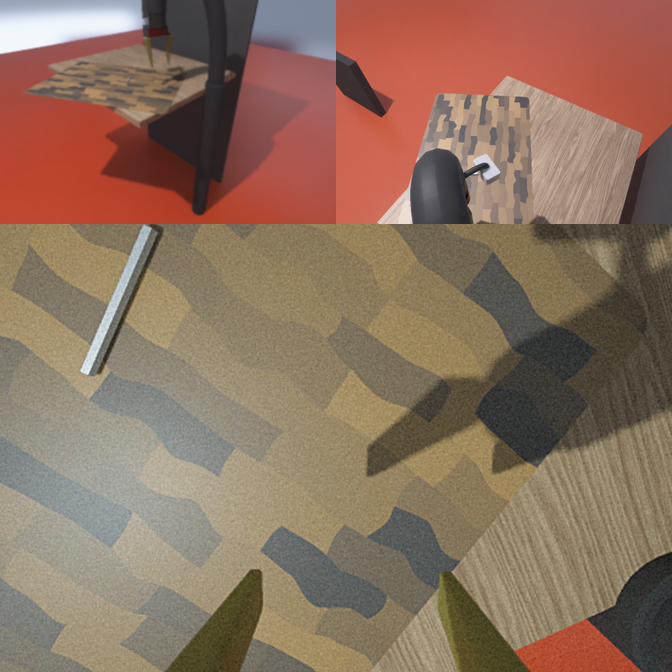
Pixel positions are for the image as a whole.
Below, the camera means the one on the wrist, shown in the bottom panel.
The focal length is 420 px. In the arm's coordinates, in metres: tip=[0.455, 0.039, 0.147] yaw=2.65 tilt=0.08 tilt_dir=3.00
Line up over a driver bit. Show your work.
Driver bit: at (118, 300)
Going straight down, the gripper lands at: (340, 507)
Gap right in the image ≈ -0.115 m
Gap up in the image ≈ 0.114 m
Image right, in the arm's axes = (cos(yaw), sin(yaw)) = (cos(2.65), sin(2.65)) = (-0.882, 0.472)
Image up, in the arm's axes = (-sin(yaw), cos(yaw)) = (-0.472, -0.882)
Move = gap right * image right + gap up * image up = -0.115 * (-0.882, 0.472) + 0.114 * (-0.472, -0.882) = (0.048, -0.155) m
Target = tip + move = (0.455, 0.039) + (0.048, -0.155) = (0.503, -0.116) m
Length of the move = sqrt(0.048^2 + (-0.155)^2) = 0.162 m
Lined up before moving (within 0.02 m)? 0.162 >= 0.02, so no
